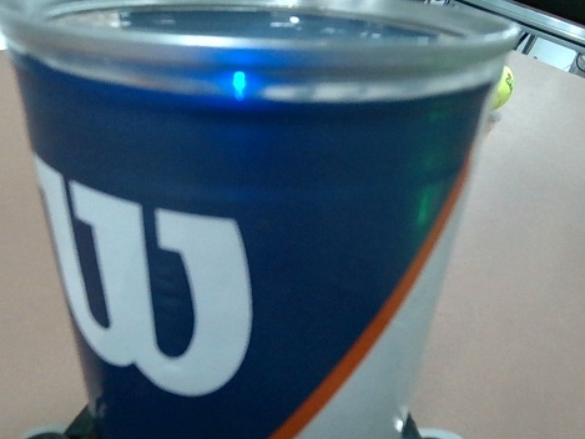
As for the point at [415, 152] and the point at [490, 192], the farther away is the point at [490, 192].
As for the point at [290, 413] and the point at [1, 164], the farther away is the point at [1, 164].
As for the point at [151, 36] and the point at [554, 36], the farther away is the point at [554, 36].
Looking through the camera, the point at [215, 40] is about 6.3 centimetres away.
The point at [151, 36] lies at a distance from the point at [490, 192] of about 48.7 centimetres.
Between the point at [554, 36] and the point at [215, 40], the distance is 180.4 centimetres.
